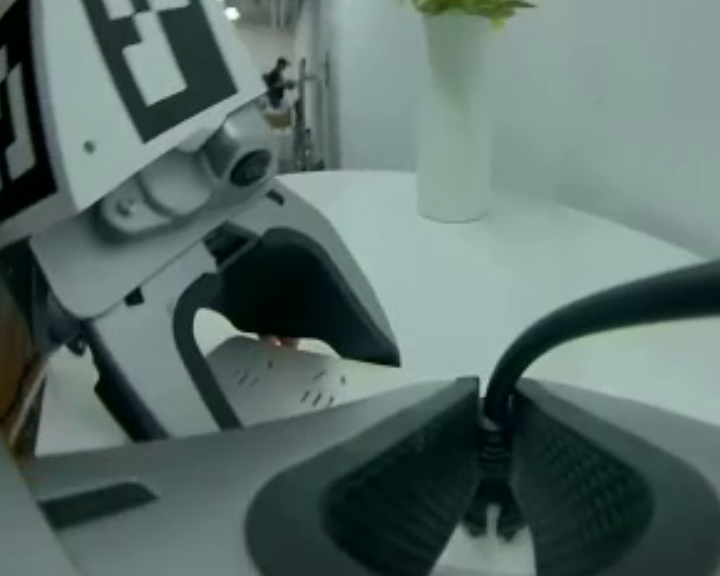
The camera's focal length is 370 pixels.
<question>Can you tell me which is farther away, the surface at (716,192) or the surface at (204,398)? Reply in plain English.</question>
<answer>The surface at (716,192), I'd say.</answer>
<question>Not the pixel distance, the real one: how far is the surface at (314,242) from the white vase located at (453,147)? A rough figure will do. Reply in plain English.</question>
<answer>~275 mm</answer>
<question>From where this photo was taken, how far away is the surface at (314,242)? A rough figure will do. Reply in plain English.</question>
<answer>Around 184 mm.</answer>
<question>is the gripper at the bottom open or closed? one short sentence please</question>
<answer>it's closed around something held between its fingers.</answer>
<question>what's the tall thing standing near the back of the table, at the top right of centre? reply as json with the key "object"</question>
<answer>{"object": "white vase"}</answer>
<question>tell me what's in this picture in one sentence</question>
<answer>a gripper with dark ridged pads holds a thick black cord over a white table, with another grey and black device carrying black and white markers on the left and a white vase of yellow-green flowers or leaves behind.</answer>
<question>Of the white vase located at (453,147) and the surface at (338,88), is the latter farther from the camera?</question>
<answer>yes</answer>
